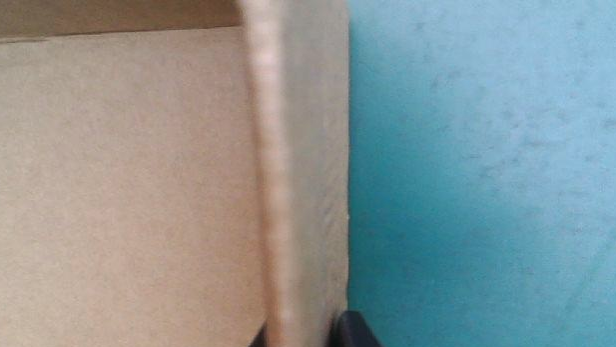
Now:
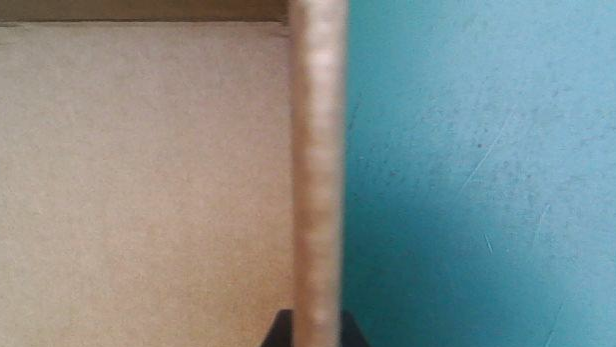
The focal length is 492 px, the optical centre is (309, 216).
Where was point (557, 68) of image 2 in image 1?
[424, 35]
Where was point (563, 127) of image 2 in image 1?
[443, 147]
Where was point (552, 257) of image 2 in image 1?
out of view
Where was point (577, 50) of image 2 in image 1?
out of view
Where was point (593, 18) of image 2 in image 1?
out of view
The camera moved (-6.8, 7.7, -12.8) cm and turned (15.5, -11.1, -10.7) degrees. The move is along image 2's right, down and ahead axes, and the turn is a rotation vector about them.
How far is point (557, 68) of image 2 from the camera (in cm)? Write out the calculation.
Match in image 1: (424, 35)
Lens distortion: small
Corrected for the turn = (424, 35) rotated by (-15.5, 11.1, 10.7) degrees = (542, 201)
Disparity in y = 201 − 68 = 133 px
Pixels from centre = 201 − 216 = -15 px
Depth = (focal length × move down − pixels from centre × move ahead) / disparity = (492 × 7.7 − (-15) × (-12.8)) / 133 = (3788.4 − 192) / 133 = 3596.4 / 133 = 27.0 cm
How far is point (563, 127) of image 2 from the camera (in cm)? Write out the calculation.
Match in image 1: (443, 147)
Lens distortion: small
Corrected for the turn = (443, 147) rotated by (-15.5, 11.1, 10.7) degrees = (552, 318)
Disparity in y = 318 − 127 = 191 px
Pixels from centre = 318 − 216 = 102 px
Depth = (focal length × move down − pixels from centre × move ahead) / disparity = (492 × 7.7 − 102 × (-12.8)) / 191 = (3788.4 − (-1305.6)) / 191 = 5094 / 191 = 26.7 cm
